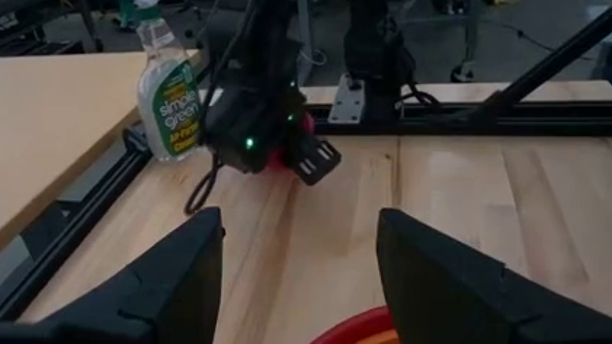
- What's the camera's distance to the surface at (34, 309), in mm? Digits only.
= 505
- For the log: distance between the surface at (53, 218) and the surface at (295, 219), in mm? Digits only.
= 352
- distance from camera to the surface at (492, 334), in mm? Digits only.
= 67
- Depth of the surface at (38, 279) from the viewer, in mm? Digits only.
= 527
